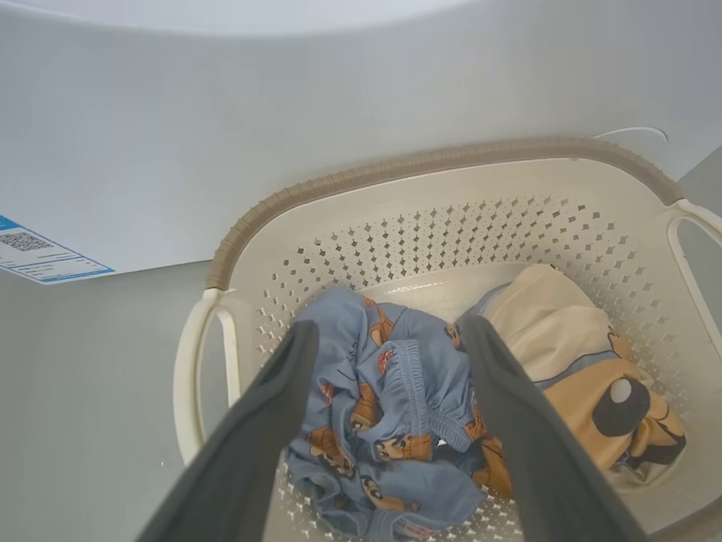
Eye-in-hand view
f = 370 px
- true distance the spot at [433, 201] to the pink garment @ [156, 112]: Not in view.
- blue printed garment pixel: [387, 391]
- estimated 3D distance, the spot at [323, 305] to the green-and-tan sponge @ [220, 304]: Not in the image.
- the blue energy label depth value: 0.270m.
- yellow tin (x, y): Yellow tin not found.
